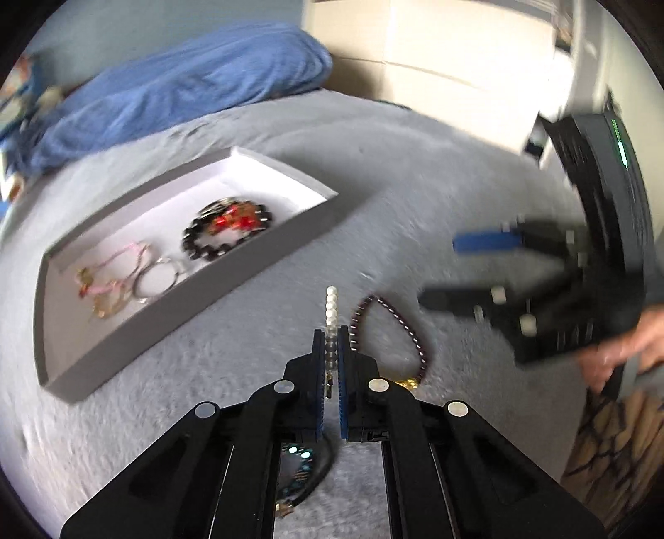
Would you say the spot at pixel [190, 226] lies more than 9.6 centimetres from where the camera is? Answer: yes
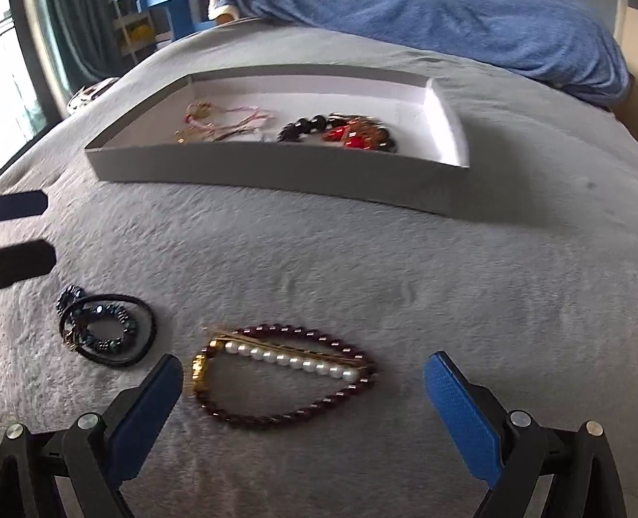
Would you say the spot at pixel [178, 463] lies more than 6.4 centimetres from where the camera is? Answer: yes
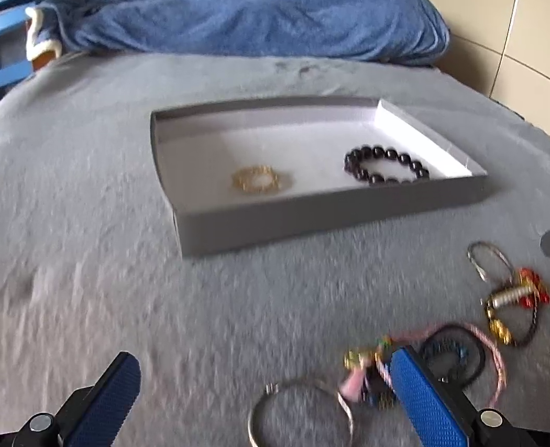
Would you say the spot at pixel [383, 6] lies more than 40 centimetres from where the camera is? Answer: yes
